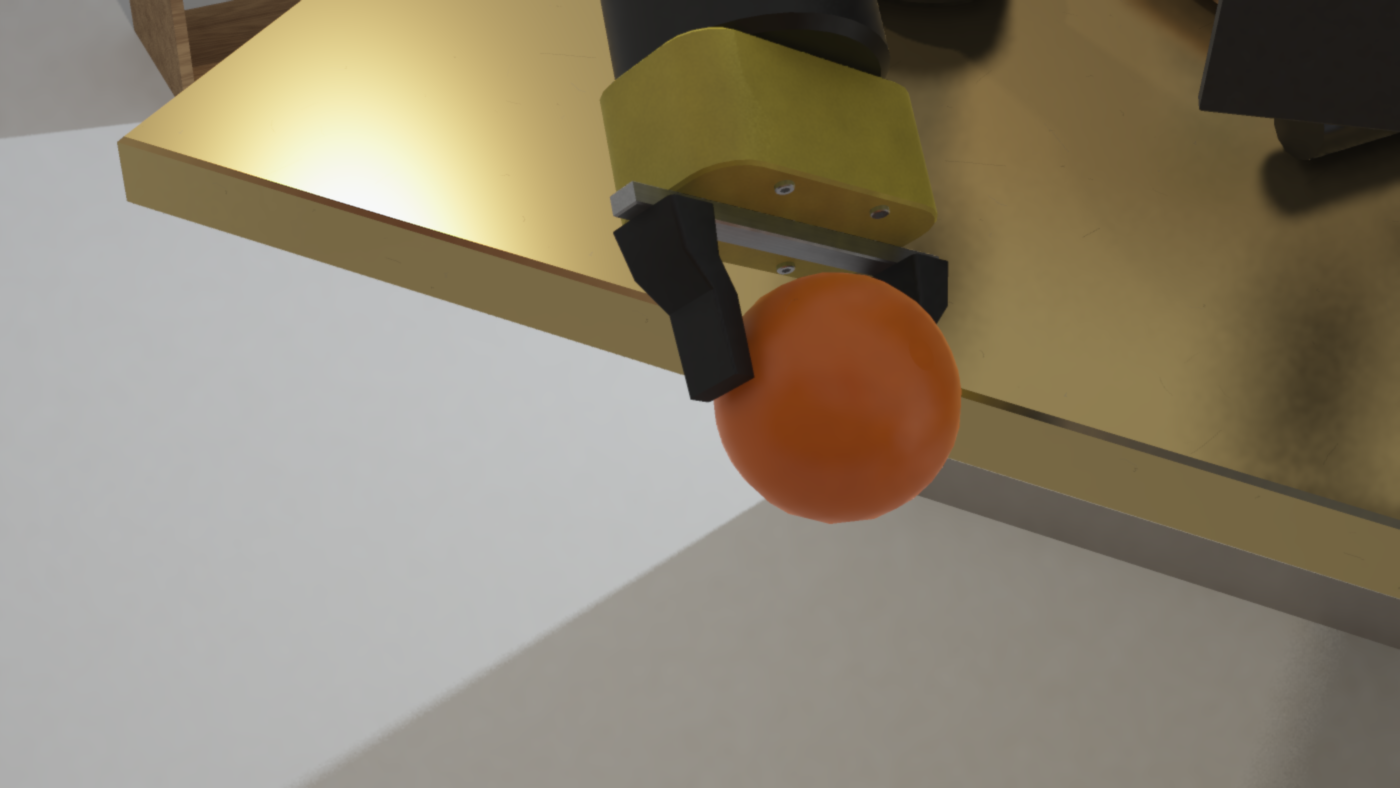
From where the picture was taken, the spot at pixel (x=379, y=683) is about 171 centimeters away.
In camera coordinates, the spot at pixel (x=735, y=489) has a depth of 191 centimeters.
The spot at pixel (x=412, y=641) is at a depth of 174 centimeters.
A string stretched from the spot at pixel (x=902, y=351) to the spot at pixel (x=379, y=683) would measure 130 centimeters.
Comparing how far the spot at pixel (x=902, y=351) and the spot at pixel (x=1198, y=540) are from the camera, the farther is the spot at pixel (x=1198, y=540).
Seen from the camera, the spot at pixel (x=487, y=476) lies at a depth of 191 centimeters.
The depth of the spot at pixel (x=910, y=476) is 48 centimeters.
